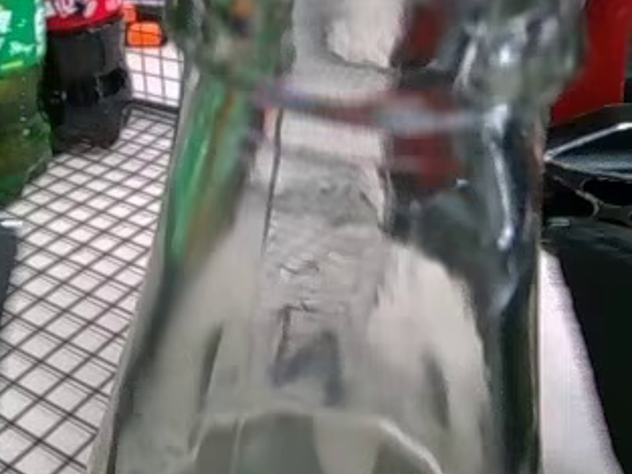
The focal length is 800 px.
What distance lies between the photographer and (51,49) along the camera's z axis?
1.186 ft

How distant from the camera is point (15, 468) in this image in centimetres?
22.3

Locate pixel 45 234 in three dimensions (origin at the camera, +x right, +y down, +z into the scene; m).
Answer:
(-0.118, -0.001, 0.336)

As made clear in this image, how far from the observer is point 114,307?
292 mm

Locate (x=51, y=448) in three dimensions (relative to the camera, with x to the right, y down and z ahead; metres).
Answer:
(-0.078, 0.063, 0.230)

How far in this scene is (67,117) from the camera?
38.5cm

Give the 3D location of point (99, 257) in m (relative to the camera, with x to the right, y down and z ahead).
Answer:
(-0.089, 0.008, 0.323)

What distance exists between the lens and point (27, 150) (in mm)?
351

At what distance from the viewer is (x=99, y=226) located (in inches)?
13.55

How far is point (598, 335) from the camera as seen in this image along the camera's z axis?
0.089m

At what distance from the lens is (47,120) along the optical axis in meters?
0.367

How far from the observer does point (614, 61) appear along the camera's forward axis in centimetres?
12.0

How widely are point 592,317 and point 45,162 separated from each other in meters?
0.323
